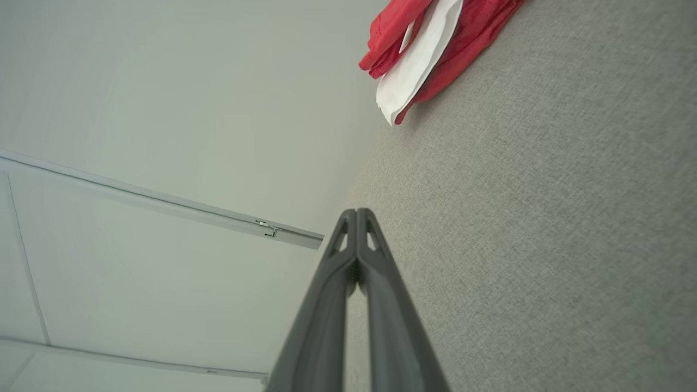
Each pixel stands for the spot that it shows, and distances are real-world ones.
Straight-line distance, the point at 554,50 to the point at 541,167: 78 millimetres.
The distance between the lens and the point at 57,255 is 813 millimetres.
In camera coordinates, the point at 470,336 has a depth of 169 millimetres.
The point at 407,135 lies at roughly 304 millimetres from the camera.
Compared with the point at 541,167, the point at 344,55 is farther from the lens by 506 millimetres.
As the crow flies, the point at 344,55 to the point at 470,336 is 659 millimetres.
